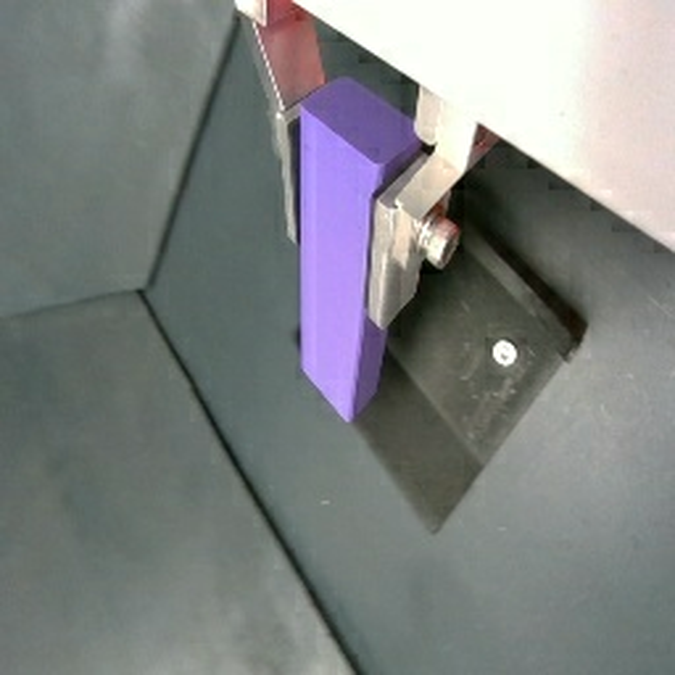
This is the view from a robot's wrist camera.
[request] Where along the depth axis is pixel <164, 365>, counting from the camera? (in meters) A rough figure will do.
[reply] roughly 0.38 meters
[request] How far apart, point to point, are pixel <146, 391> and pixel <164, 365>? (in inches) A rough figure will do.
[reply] roughly 1 inch
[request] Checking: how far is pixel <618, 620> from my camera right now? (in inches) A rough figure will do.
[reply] roughly 8 inches
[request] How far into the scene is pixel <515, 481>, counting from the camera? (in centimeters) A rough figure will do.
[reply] roughly 23 centimeters
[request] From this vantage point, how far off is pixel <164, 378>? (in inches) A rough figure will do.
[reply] roughly 15 inches
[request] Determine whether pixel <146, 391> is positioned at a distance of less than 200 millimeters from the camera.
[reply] no
